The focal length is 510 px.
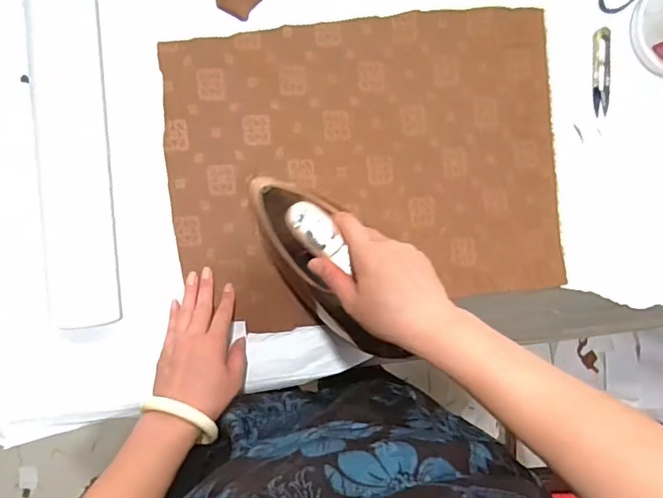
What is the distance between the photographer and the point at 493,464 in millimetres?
364

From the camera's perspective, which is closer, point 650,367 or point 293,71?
point 293,71

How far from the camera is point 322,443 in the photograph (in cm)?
34.5

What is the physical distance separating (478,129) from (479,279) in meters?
0.19

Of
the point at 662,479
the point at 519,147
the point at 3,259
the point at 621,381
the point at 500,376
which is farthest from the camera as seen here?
the point at 621,381

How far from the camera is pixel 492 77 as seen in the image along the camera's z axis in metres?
0.66

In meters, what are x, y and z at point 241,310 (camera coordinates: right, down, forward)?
(-0.109, 0.075, 0.618)

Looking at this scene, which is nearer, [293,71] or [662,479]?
[662,479]

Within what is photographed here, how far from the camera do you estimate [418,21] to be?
64.1 centimetres

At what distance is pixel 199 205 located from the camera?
60.2 cm

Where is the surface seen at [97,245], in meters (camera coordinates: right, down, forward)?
(-0.261, -0.004, 0.569)

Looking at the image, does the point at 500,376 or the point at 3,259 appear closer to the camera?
the point at 500,376

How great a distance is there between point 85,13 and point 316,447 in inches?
20.35

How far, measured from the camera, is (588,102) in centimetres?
67.6

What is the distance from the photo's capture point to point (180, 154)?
600 mm

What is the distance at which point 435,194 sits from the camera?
644mm

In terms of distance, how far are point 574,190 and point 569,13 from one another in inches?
8.68

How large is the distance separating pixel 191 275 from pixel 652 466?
47.2 cm

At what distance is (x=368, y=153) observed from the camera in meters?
0.63

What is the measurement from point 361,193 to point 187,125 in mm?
219

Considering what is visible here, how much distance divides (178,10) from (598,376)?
5.187 ft

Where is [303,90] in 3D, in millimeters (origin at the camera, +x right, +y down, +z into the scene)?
(-34, -189, 619)

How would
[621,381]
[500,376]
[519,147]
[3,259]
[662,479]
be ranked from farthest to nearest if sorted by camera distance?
[621,381] > [519,147] > [3,259] > [500,376] > [662,479]
